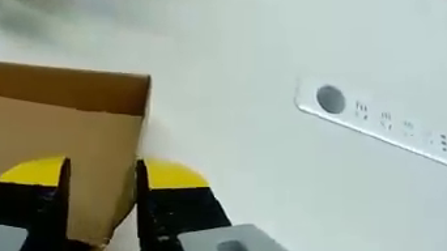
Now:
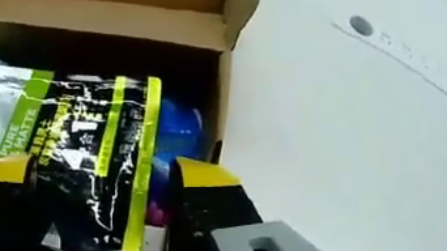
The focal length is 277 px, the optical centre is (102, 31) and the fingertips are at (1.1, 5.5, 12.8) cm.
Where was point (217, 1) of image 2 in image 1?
[137, 100]
